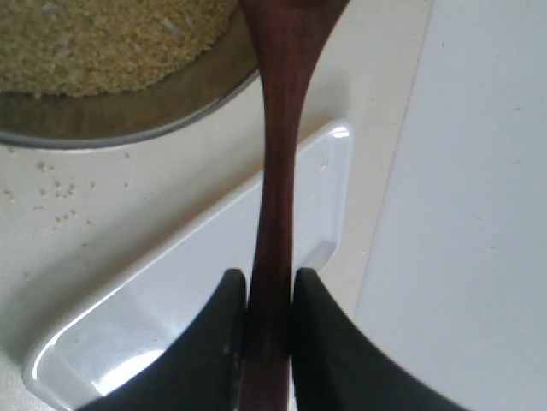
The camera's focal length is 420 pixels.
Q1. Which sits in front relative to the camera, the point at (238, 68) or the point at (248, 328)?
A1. The point at (248, 328).

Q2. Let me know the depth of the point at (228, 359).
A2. 7.5 cm.

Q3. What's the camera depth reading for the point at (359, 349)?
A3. 7.8 cm.

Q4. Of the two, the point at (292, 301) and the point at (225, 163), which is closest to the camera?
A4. The point at (292, 301).

